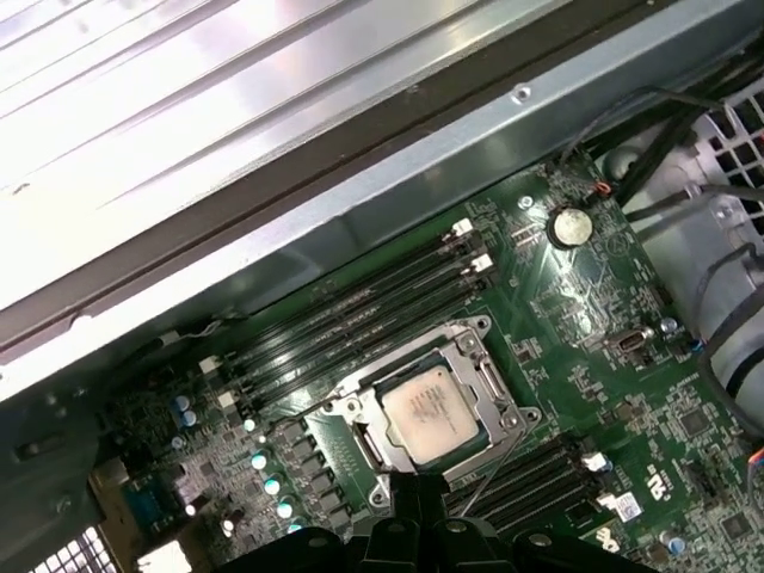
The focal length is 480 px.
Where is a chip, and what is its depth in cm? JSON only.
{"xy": [427, 412], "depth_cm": 24.6}
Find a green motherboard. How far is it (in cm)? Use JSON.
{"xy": [624, 458], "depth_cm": 25.0}
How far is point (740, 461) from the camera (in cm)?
24.9
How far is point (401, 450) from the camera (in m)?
0.25
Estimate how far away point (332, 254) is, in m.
0.22
